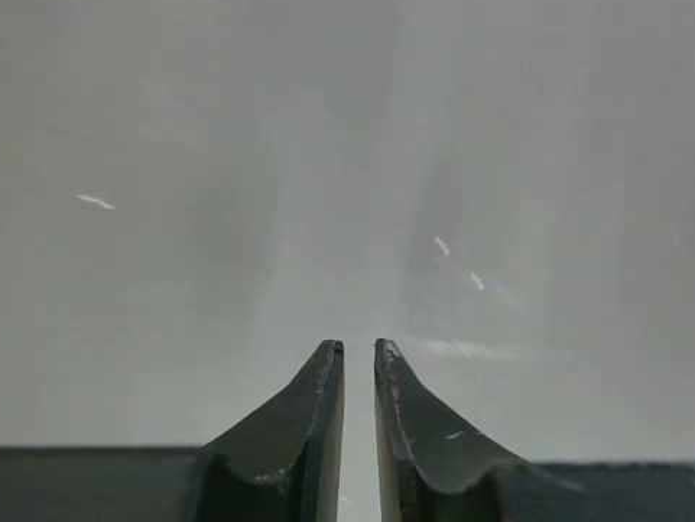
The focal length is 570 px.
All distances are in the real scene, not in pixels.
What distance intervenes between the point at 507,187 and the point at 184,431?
0.535ft

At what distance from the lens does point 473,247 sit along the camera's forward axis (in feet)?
0.743

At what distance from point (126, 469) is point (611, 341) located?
24.7 cm

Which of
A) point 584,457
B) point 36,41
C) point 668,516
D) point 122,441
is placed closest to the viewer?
point 668,516

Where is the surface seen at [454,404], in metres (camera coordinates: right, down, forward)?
(0.046, 0.062, 0.240)

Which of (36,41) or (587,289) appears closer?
(36,41)

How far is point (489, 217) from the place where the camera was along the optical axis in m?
0.224

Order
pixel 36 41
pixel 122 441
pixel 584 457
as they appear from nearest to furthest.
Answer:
pixel 36 41 < pixel 122 441 < pixel 584 457

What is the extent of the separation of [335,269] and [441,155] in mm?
60

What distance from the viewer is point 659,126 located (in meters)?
0.225

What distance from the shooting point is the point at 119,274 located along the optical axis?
0.211 m

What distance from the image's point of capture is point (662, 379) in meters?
0.250

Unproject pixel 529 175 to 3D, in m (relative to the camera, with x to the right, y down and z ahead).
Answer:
(0.072, -0.034, 0.223)

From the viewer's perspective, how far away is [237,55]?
20.1 centimetres

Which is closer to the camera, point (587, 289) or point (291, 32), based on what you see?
point (291, 32)

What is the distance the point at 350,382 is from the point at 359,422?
0.019m

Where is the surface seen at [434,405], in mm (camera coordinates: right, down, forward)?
(15, 25, 97)

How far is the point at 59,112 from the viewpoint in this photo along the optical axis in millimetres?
197

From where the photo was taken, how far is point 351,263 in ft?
0.726

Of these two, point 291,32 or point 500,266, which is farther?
point 500,266

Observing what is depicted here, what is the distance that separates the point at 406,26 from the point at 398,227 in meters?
0.073

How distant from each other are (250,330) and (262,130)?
0.076 metres

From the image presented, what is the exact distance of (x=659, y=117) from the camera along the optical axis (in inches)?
8.82
